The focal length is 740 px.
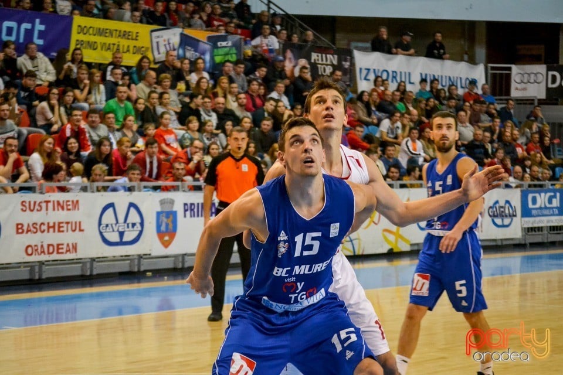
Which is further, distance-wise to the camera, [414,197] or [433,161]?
[414,197]

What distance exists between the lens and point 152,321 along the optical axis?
8.95 metres

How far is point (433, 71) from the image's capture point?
2295 cm

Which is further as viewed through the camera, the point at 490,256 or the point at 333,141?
the point at 490,256

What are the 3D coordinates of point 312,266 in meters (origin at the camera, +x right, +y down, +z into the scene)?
(0.19, 0.47, 4.40)

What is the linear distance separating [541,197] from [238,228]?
16.5 metres

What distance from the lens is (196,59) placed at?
16.3 meters

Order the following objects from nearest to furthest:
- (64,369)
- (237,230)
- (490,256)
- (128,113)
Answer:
(237,230)
(64,369)
(128,113)
(490,256)

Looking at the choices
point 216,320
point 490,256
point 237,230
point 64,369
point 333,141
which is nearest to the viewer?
point 237,230

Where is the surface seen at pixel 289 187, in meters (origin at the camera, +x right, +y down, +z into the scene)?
(0.05, 0.00, 4.42)

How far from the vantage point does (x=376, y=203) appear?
4848 mm

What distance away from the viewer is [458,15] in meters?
25.9

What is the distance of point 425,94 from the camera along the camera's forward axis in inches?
858

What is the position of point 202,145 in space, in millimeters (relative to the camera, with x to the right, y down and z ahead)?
(-1479, -786, 13906)

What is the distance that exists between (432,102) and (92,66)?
9.98 meters

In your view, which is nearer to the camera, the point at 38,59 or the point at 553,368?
the point at 553,368

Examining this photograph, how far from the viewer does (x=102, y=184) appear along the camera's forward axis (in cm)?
1209

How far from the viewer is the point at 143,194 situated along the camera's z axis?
12.6 metres

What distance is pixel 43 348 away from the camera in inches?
295

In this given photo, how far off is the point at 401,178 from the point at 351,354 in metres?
13.3

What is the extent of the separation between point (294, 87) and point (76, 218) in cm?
812

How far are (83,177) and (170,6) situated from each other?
22.5 ft

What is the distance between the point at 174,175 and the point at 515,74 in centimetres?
1633
